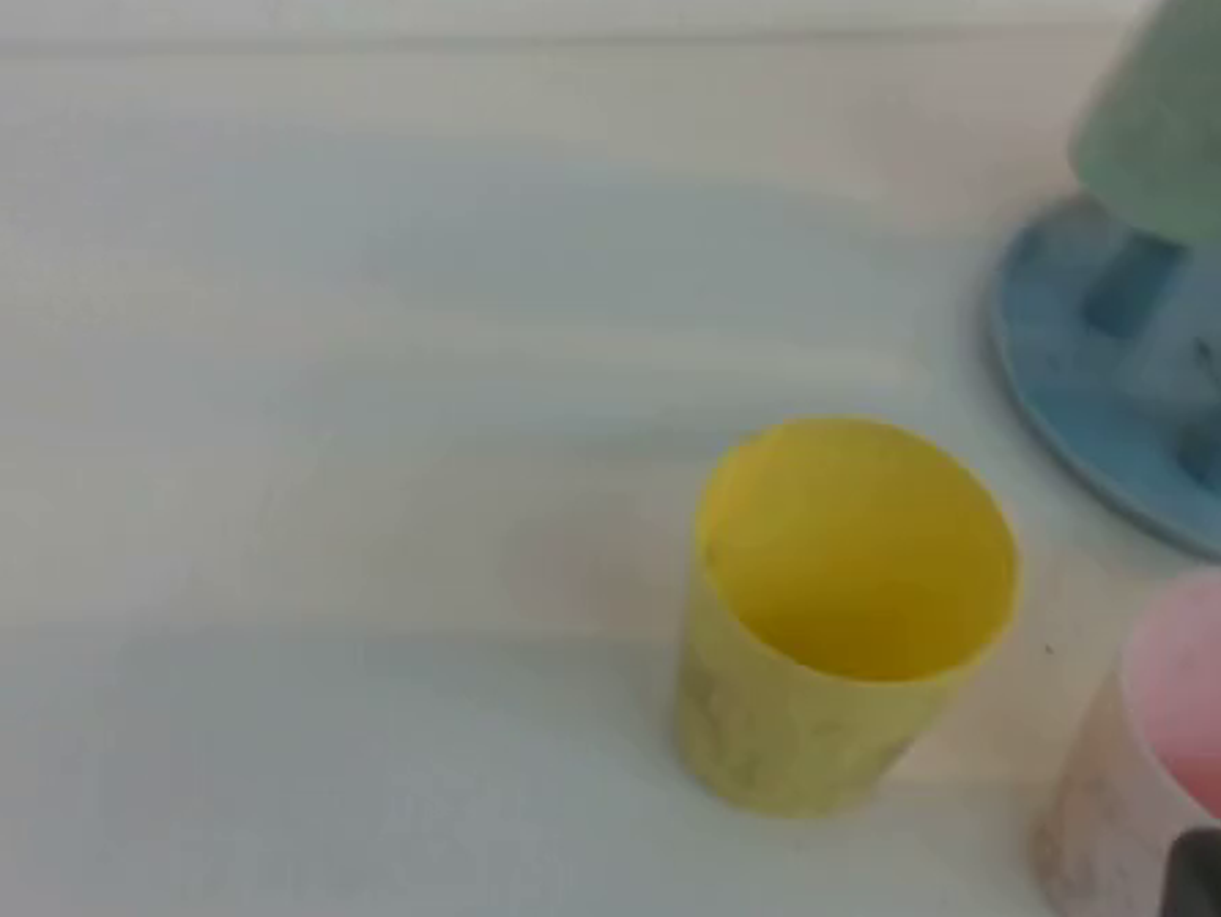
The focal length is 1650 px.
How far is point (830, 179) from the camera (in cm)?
60.9
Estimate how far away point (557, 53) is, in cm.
63.1
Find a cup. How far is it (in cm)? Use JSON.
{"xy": [855, 559], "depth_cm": 42.8}
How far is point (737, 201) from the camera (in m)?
0.594
